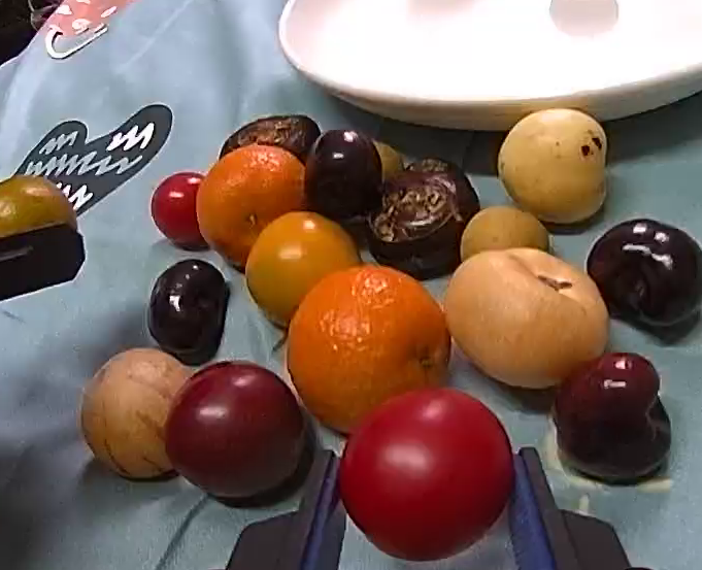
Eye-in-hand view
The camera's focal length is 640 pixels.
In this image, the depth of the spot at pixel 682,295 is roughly 16 cm.
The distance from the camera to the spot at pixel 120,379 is 19 cm.
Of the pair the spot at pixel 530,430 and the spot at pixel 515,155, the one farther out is the spot at pixel 515,155.
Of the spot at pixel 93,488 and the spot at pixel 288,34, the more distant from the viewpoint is the spot at pixel 288,34.
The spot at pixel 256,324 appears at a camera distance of 22 cm.
